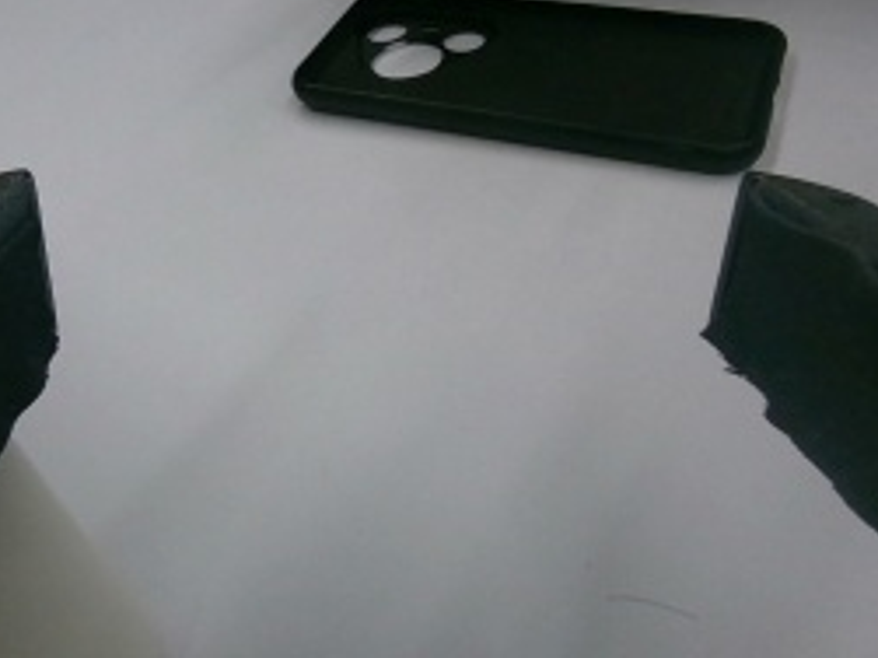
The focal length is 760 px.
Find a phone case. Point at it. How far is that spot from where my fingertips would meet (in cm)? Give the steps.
Where the fingertips would meet: at (399, 252), depth: about 11.2 cm
Phone case: at (606, 82), depth: about 27.6 cm
Forward = object depth - fingertip depth = 27.6 - 11.2 = 16.4 cm
Right of the fingertips: about 9.0 cm
Down from the fingertips: about -5.9 cm
Straight-line distance = sqrt(forward^2 + right^2 + down^2) = sqrt(16.4^2 + 9.0^2 + (-5.9)^2) = 19.6 cm
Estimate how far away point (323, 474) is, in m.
0.18
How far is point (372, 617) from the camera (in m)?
0.16
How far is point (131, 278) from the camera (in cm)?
25.0
